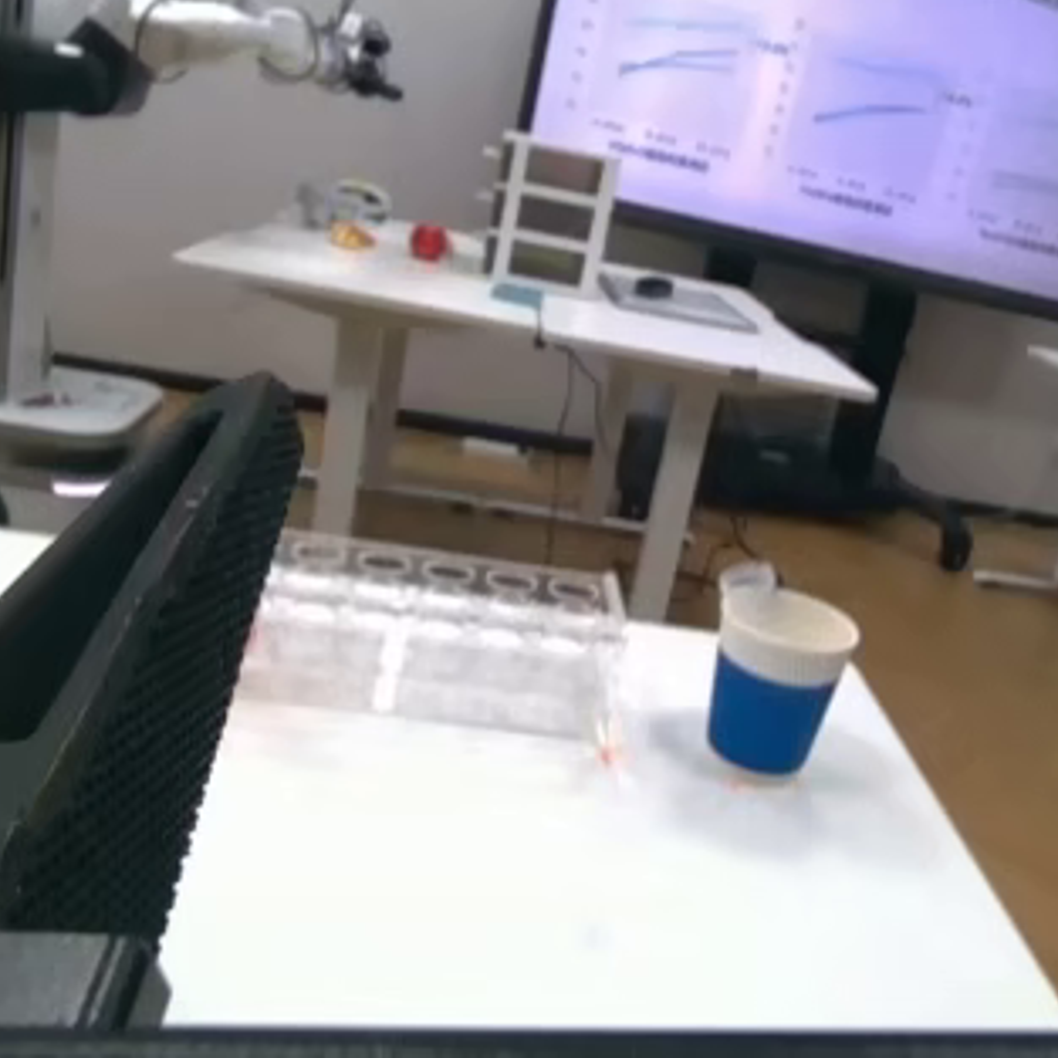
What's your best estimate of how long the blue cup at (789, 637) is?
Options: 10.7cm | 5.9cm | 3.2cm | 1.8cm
10.7cm
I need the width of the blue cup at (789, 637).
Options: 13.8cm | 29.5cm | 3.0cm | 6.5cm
6.5cm
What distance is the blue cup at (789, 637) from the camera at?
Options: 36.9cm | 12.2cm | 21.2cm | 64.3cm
64.3cm
